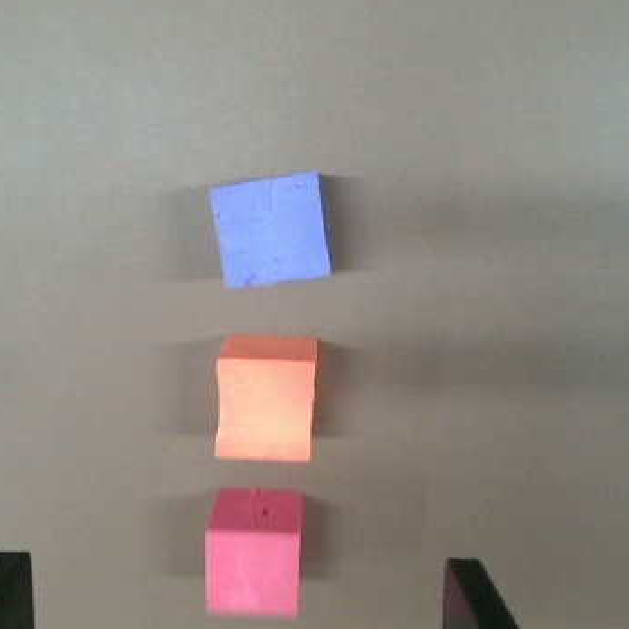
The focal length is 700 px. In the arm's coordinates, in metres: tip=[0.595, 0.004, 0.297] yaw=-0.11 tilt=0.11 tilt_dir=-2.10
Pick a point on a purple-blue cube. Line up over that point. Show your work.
Purple-blue cube: at (271, 229)
Where the gripper would land: (285, 354)
Offset right in the image ≈ -0.006 m
Offset up in the image ≈ 0.076 m
Image right, in the arm's axes = (cos(yaw), sin(yaw)) = (cos(-0.11), sin(-0.11)) = (0.994, -0.110)
Image up, in the arm's axes = (-sin(yaw), cos(yaw)) = (0.110, 0.994)
Move = offset right · image right + offset up · image up = -0.006 · (0.994, -0.110) + 0.076 · (0.110, 0.994) = (0.002, 0.076) m
Target = tip + move = (0.595, 0.004) + (0.002, 0.076) = (0.597, 0.080) m
Length of the move = √(0.002² + 0.076²) = 0.076 m
Lined up already (within 0.02 m)? 0.076 ≥ 0.02, so no
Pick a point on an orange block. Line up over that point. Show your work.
Orange block: at (267, 397)
Where the gripper would land: (285, 354)
Offset right in the image ≈ -0.010 m
Offset up in the image ≈ -0.024 m
Image right, in the arm's axes = (cos(yaw), sin(yaw)) = (cos(-0.11), sin(-0.11)) = (0.994, -0.110)
Image up, in the arm's axes = (-sin(yaw), cos(yaw)) = (0.110, 0.994)
Move = offset right · image right + offset up · image up = -0.010 · (0.994, -0.110) + (-0.024) · (0.110, 0.994) = (-0.013, -0.023) m
Target = tip + move = (0.595, 0.004) + (-0.013, -0.023) = (0.582, -0.019) m
Length of the move = √((-0.013)² + (-0.023)²) = 0.026 m
Lined up already (within 0.02 m)? 0.026 ≥ 0.02, so no
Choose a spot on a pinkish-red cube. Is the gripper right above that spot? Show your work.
Pinkish-red cube: at (253, 554)
Where the gripper would land: (285, 354)
Offset right in the image ≈ -0.023 m
Offset up in the image ≈ -0.130 m
Image right, in the arm's axes = (cos(yaw), sin(yaw)) = (cos(-0.11), sin(-0.11)) = (0.994, -0.110)
Image up, in the arm's axes = (-sin(yaw), cos(yaw)) = (0.110, 0.994)
Move = offset right · image right + offset up · image up = -0.023 · (0.994, -0.110) + (-0.130) · (0.110, 0.994) = (-0.037, -0.127) m
Target = tip + move = (0.595, 0.004) + (-0.037, -0.127) = (0.558, -0.123) m
Length of the move = √((-0.037)² + (-0.127)²) = 0.132 m
Lined up (within 0.02 m)? 0.132 ≥ 0.02, so no
